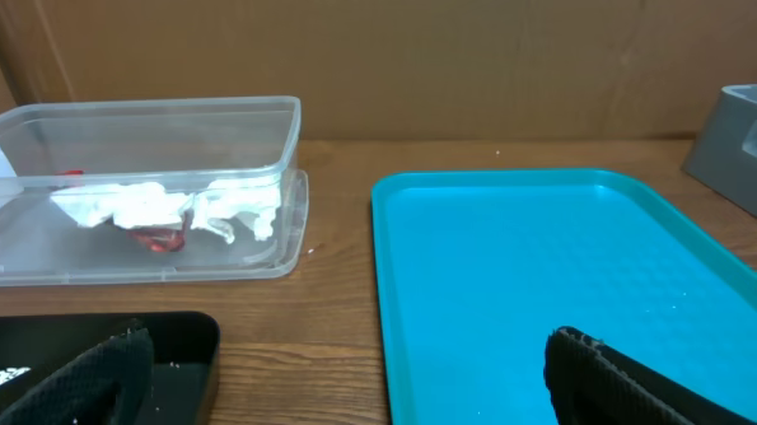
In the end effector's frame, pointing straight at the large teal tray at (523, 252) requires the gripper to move down.
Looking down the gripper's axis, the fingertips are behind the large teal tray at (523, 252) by 9.9in.
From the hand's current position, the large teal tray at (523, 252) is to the right.
